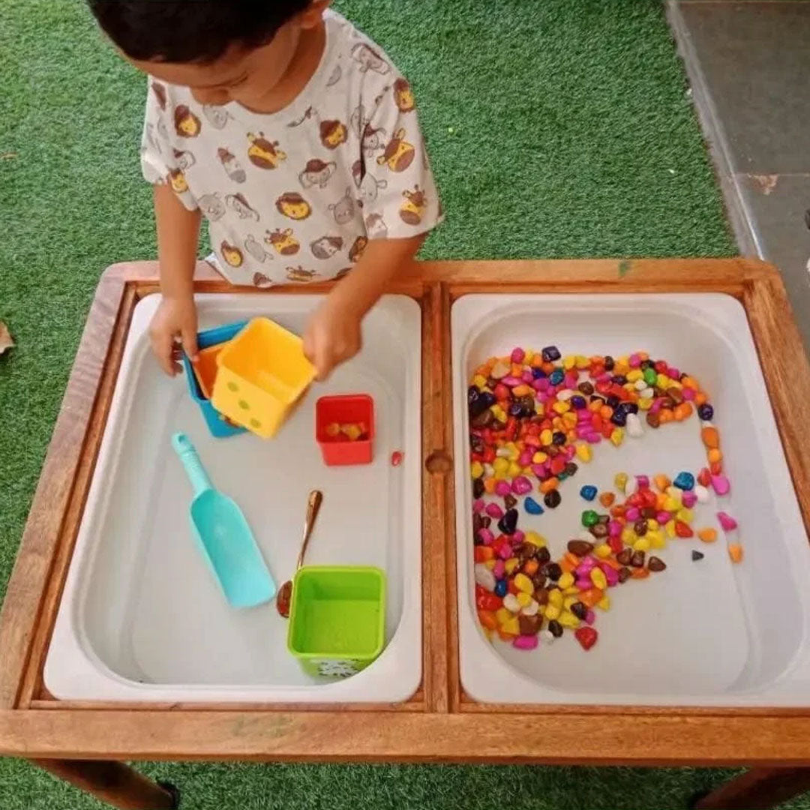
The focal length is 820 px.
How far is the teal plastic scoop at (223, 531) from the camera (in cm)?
89.4
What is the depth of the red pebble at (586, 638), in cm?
84.1
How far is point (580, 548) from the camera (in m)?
0.902
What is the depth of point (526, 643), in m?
0.841
